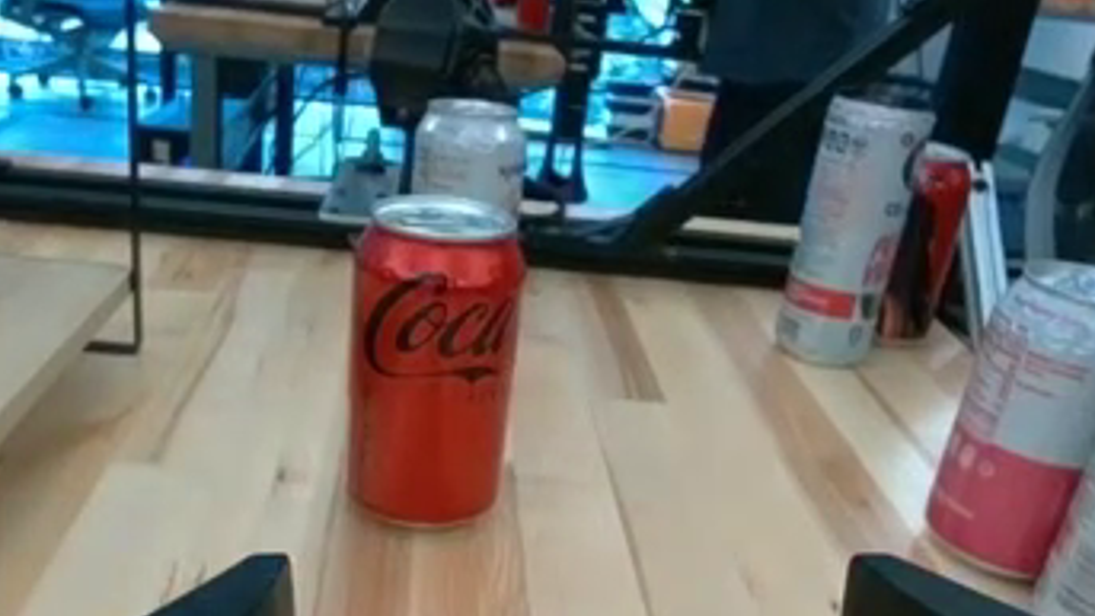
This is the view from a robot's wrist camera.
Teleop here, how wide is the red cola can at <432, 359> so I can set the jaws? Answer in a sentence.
Side to side, the width of the red cola can at <432, 359> is about 6.0 cm.
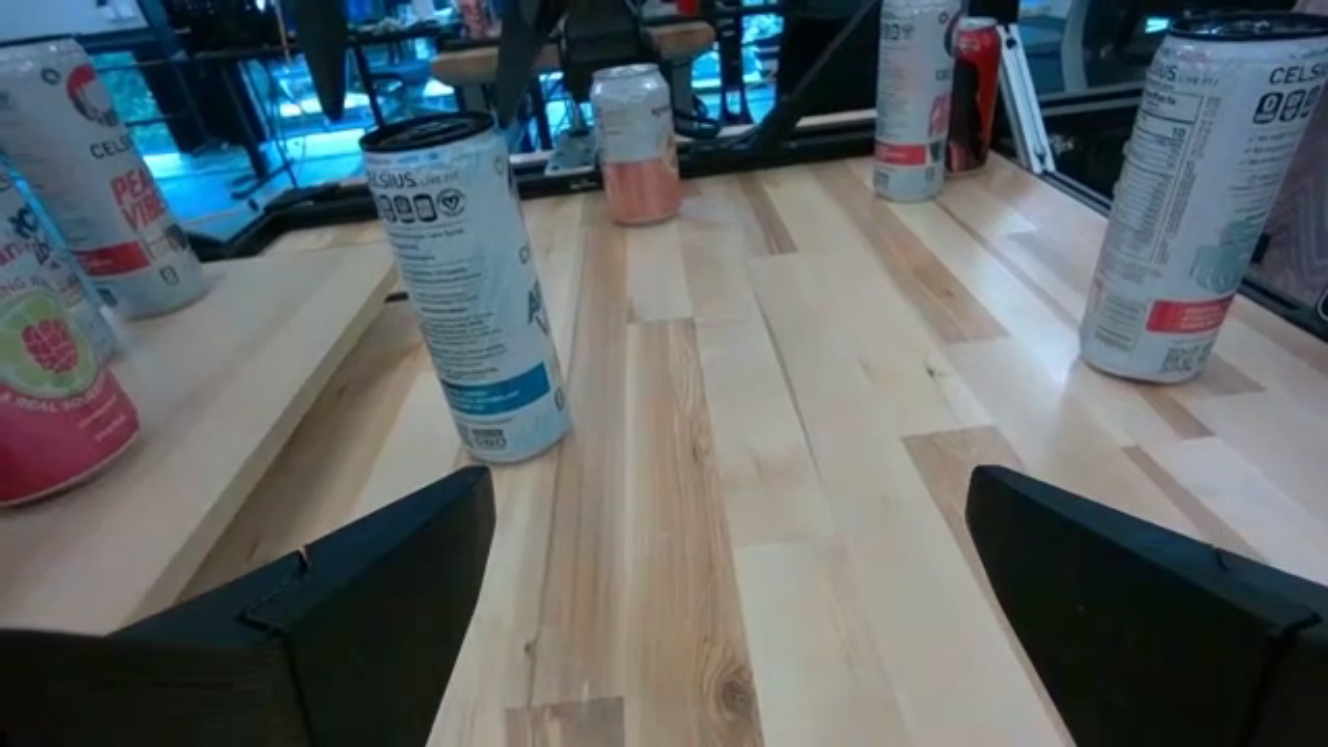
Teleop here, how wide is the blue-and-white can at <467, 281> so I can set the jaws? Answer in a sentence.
Side to side, the width of the blue-and-white can at <467, 281> is about 5.3 cm.
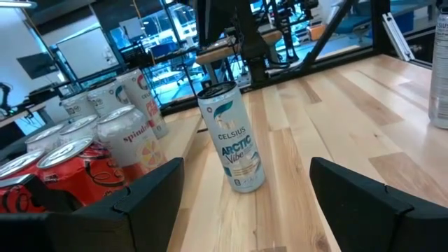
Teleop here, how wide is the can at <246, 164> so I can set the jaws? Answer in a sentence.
Side to side, the width of the can at <246, 164> is about 5.3 cm.
